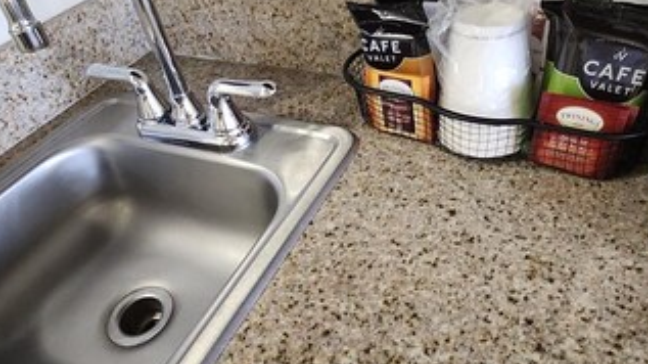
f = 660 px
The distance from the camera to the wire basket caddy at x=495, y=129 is 51.5cm.
